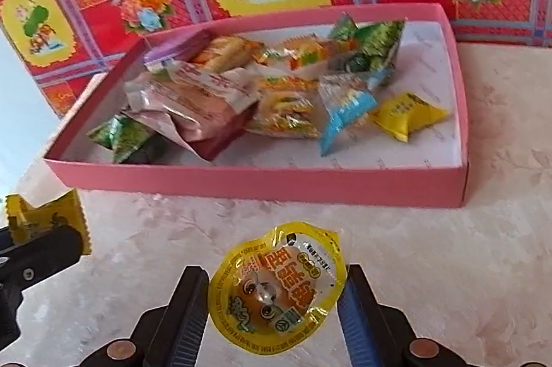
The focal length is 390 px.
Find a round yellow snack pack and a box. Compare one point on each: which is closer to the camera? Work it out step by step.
Round yellow snack pack: pixel (276, 286), depth ≈ 11.2 cm
Box: pixel (433, 152), depth ≈ 20.8 cm
Comparison: 11.2 < 20.8
Closer to the camera: round yellow snack pack
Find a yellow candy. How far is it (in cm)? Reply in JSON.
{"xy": [402, 115], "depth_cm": 20.8}
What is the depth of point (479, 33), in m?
0.272
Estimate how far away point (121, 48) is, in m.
0.381
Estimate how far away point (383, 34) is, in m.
0.247
